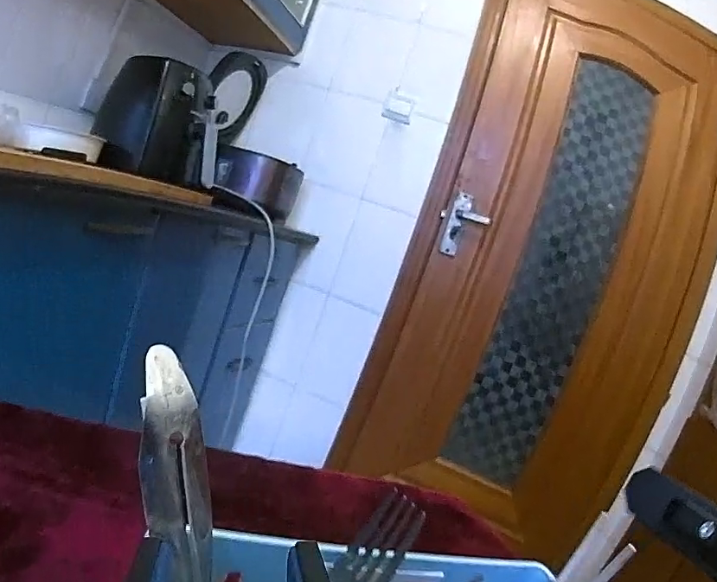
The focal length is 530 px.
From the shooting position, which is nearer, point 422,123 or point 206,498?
point 206,498

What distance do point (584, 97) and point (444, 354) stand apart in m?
0.877

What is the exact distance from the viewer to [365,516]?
17.34 inches

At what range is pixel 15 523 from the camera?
24.5 cm

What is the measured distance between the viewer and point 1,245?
0.497 m

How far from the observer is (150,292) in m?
0.851

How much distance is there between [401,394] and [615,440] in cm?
66.3

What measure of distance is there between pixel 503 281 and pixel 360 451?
64.5 centimetres

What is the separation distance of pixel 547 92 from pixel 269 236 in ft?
2.987

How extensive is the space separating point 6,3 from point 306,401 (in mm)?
1341

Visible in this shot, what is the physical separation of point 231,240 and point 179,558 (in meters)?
0.995

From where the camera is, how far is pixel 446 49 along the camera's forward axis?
1.482m

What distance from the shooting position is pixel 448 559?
204 mm

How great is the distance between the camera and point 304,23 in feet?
4.880

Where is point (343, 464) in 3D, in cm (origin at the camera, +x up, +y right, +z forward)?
(-51.5, -3.6, 153.8)

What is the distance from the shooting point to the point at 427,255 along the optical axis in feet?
4.885

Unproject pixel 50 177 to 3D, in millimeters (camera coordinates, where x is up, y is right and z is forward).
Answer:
(144, -329, 519)

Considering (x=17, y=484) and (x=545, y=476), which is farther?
(x=545, y=476)

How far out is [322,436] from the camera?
1574 millimetres

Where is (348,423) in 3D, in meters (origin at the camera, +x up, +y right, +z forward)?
(-0.385, -0.027, 1.537)

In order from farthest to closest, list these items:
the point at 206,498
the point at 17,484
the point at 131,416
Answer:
the point at 131,416
the point at 17,484
the point at 206,498

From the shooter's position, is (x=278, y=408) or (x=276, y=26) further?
(x=278, y=408)

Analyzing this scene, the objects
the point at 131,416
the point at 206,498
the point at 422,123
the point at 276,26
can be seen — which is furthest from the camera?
the point at 422,123
